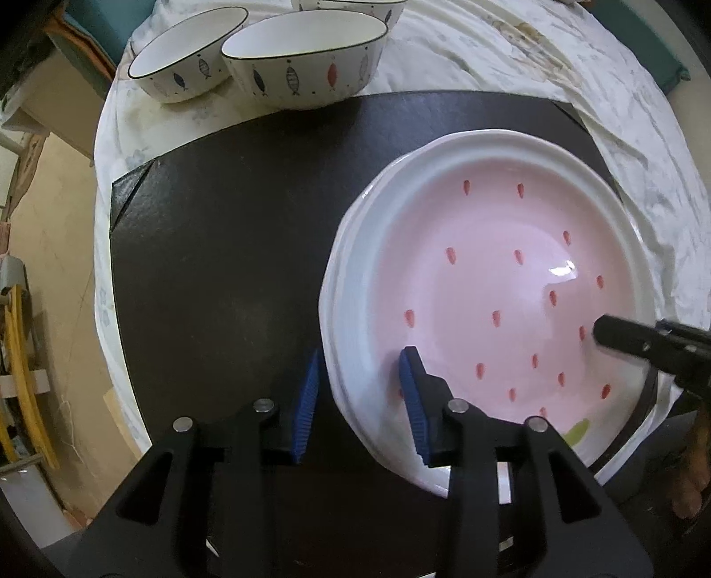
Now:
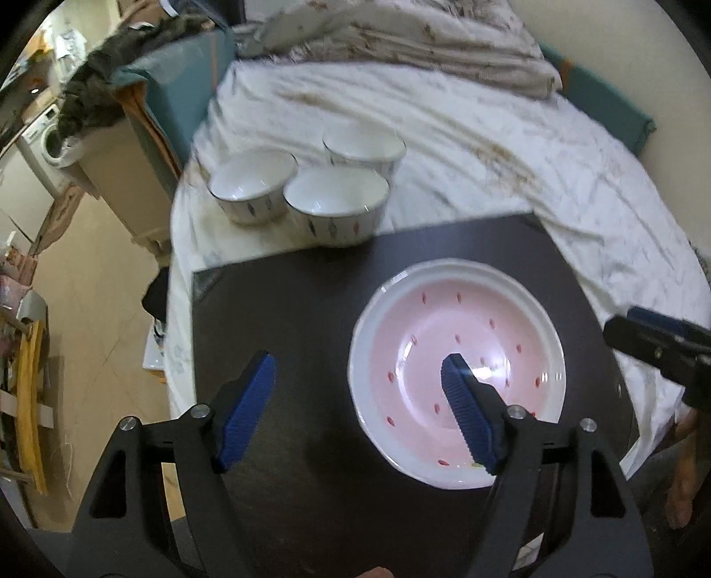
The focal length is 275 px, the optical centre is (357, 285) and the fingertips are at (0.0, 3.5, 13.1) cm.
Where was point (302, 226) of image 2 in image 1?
[248, 85]
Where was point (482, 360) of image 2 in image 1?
[552, 298]
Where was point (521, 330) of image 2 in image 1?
[605, 252]
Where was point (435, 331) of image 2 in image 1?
[485, 242]
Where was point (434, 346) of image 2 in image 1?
[483, 267]
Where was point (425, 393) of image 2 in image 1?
[465, 345]
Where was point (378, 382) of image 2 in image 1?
[385, 326]
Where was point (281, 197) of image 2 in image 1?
[219, 55]
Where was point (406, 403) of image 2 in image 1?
[435, 360]
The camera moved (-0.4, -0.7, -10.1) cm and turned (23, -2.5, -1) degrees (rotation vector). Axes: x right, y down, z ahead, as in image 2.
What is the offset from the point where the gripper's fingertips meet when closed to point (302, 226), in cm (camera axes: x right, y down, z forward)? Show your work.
Same point in image 1: (248, 85)
Lens distortion: too large to triangulate
Estimated depth: about 26.6 cm
Right of the camera: about -5.5 cm
Down from the camera: about -5.9 cm
Offset = (right, down, depth) - fingertips = (-5.5, -5.9, 26.6) - (0.0, 3.5, 13.1) = (-5.5, -9.4, 13.5) cm
Between the fingers? no
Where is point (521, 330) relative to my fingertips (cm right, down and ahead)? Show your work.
Same point in image 1: (605, 252)
Lens distortion: too large to triangulate
Estimated depth: about 23.1 cm
Right of the camera: about 16.0 cm
Down from the camera: about 4.3 cm
Offset = (right, down, depth) - fingertips = (16.0, 4.3, 23.1) - (0.0, 3.5, 13.1) = (16.0, 0.8, 10.0) cm
Between the fingers? no
